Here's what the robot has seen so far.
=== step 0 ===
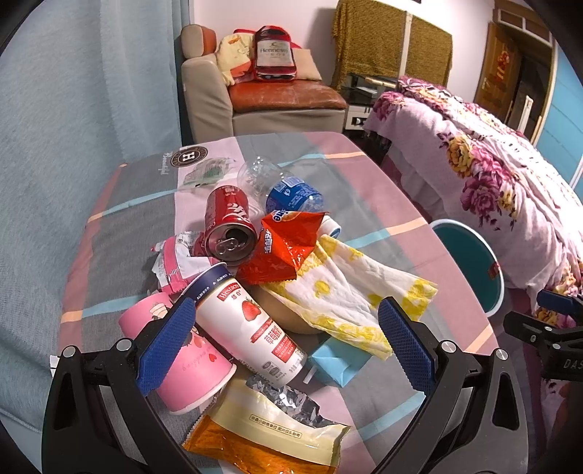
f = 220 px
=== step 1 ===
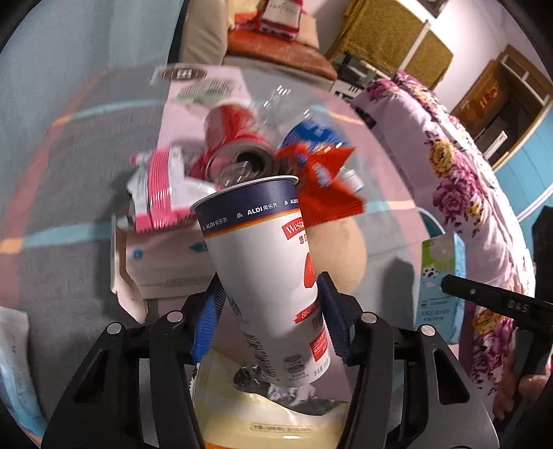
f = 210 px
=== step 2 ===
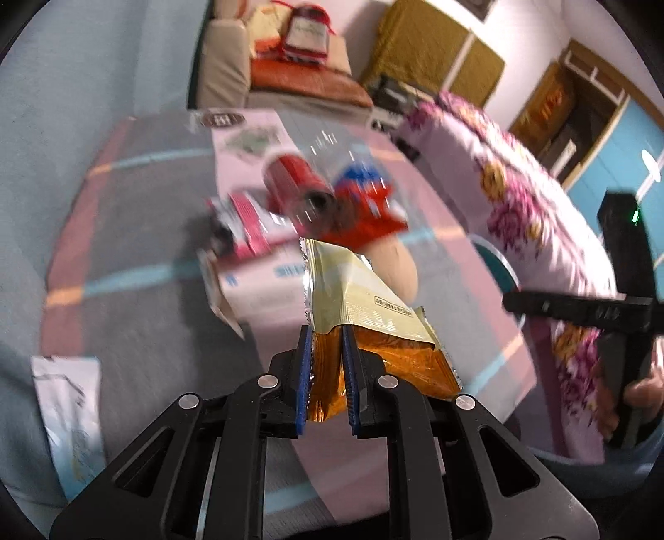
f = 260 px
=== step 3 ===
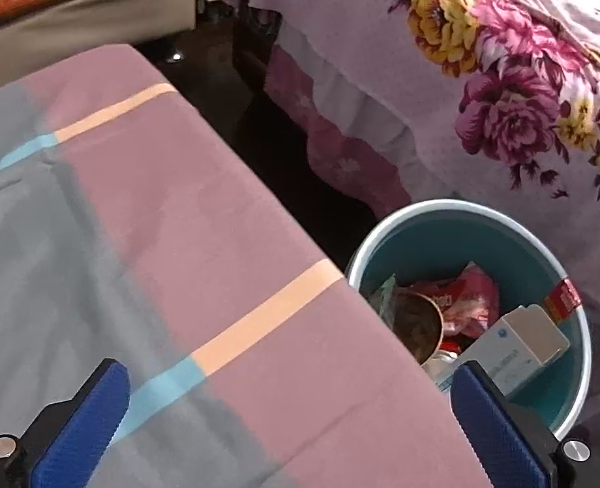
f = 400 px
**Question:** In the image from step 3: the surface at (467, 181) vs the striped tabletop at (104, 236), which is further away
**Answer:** The surface at (467, 181).

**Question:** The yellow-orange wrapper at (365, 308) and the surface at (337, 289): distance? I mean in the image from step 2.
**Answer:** 1.8 cm.

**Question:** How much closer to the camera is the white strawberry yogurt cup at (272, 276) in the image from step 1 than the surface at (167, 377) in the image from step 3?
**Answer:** 9.7 cm.

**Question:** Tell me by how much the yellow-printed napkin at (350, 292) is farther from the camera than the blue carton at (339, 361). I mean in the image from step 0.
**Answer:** 3.5 cm.

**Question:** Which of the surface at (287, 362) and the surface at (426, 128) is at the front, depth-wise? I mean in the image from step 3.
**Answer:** The surface at (287, 362).

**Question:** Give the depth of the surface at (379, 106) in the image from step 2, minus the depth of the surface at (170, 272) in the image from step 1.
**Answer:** 128.2 cm.

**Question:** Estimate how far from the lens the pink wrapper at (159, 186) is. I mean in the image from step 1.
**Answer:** 11.7 cm.

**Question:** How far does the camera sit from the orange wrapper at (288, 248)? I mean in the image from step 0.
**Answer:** 20.0 cm.

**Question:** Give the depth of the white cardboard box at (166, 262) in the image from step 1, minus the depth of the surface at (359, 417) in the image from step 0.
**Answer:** -2.4 cm.

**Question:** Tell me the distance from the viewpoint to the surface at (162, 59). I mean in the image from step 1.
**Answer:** 57.7 cm.

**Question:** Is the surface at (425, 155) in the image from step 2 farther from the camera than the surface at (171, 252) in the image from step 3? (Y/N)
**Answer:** Y.

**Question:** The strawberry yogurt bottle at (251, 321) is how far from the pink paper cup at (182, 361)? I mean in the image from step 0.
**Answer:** 6.2 cm.

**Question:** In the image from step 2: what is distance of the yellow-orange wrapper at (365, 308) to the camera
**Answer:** 13.5 cm.

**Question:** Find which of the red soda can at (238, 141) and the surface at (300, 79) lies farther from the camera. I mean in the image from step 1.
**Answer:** The surface at (300, 79).

